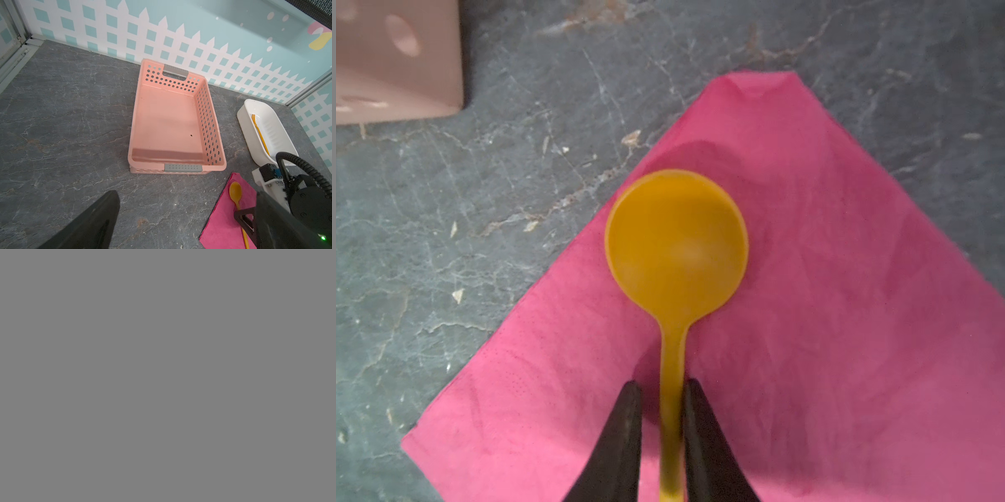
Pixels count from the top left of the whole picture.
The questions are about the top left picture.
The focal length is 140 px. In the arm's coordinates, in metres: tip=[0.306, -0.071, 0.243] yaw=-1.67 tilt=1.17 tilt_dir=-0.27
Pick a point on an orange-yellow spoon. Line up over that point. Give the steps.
Orange-yellow spoon: at (235, 192)
Going straight down, the gripper lands at: (138, 224)
Offset right in the image ≈ 0.235 m
Offset up in the image ≈ 0.069 m
Image right, in the arm's axes = (cos(yaw), sin(yaw)) = (cos(-1.67), sin(-1.67)) = (-0.099, -0.995)
Image up, in the arm's axes = (-sin(yaw), cos(yaw)) = (0.995, -0.099)
Move = offset right × image right + offset up × image up = 0.235 × (-0.099, -0.995) + 0.069 × (0.995, -0.099) = (0.045, -0.241) m
Goal = tip + move = (0.306, -0.071) + (0.045, -0.241) = (0.351, -0.312) m
Distance to move = √(0.045² + (-0.241)²) = 0.245 m
Lined up already (within 0.02 m)? 0.245 ≥ 0.02, so no
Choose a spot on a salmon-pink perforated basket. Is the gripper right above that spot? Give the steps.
Salmon-pink perforated basket: at (210, 120)
Going straight down, the gripper lands at: (138, 224)
Offset right in the image ≈ 0.147 m
Offset up in the image ≈ 0.227 m
Image right, in the arm's axes = (cos(yaw), sin(yaw)) = (cos(-1.67), sin(-1.67)) = (-0.099, -0.995)
Image up, in the arm's axes = (-sin(yaw), cos(yaw)) = (0.995, -0.099)
Move = offset right × image right + offset up × image up = 0.147 × (-0.099, -0.995) + 0.227 × (0.995, -0.099) = (0.211, -0.169) m
Goal = tip + move = (0.306, -0.071) + (0.211, -0.169) = (0.517, -0.240) m
Distance to move = √(0.211² + (-0.169)²) = 0.270 m
Lined up (within 0.02 m)? 0.270 ≥ 0.02, so no
